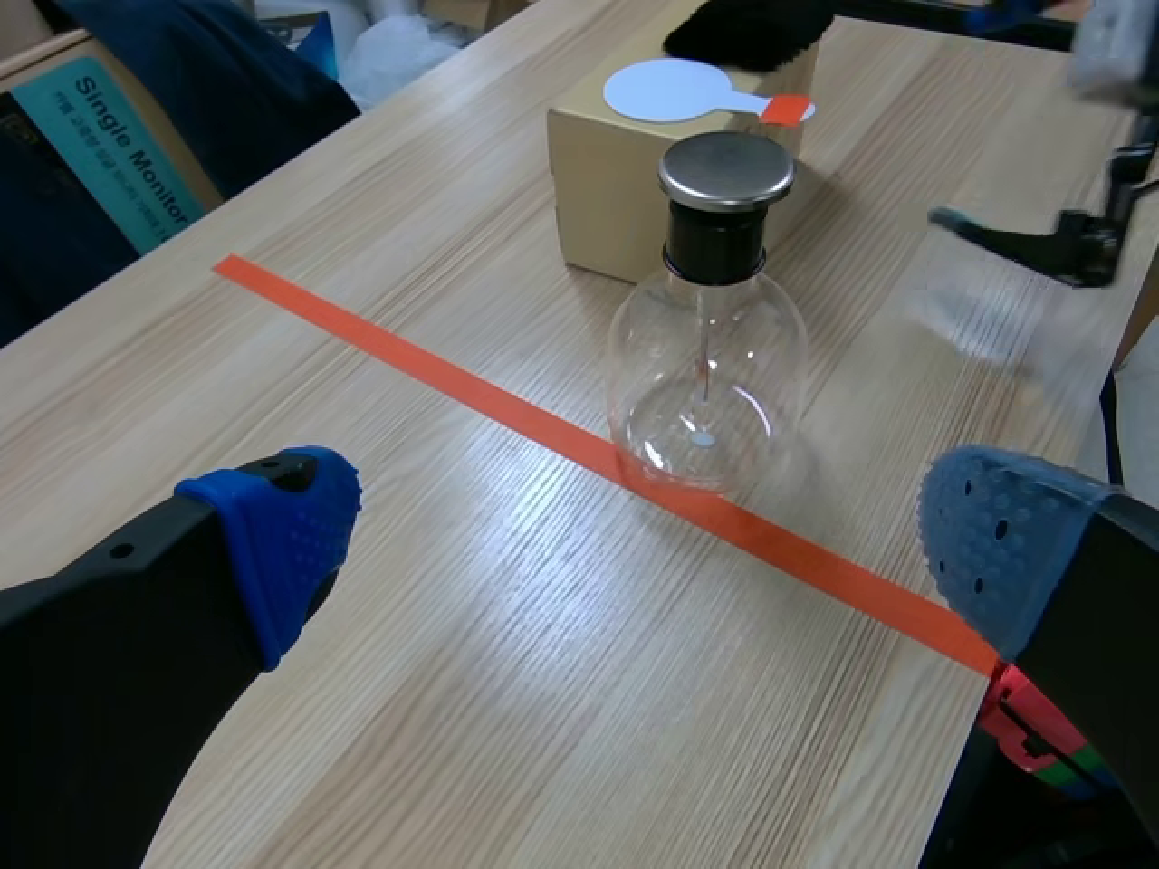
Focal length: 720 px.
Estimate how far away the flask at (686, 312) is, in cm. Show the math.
Real size: about 7.8 cm
Edge pixels: (618, 312), (797, 312)
Size in the image = 797 - 618 = 179 px
Depth = focal length * real size / size in the image = 720 * 7.8 / 179 = 31.4 cm
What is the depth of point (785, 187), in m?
0.24
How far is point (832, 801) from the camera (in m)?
0.26
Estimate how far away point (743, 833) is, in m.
0.26
